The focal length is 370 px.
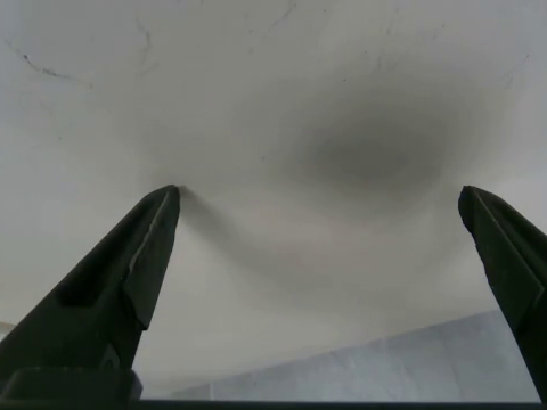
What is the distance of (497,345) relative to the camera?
521 mm

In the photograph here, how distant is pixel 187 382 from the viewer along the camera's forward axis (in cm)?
49.3

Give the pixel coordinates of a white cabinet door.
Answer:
(308,103)

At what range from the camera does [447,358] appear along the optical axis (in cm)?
56.2

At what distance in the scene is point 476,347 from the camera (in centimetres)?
53.6
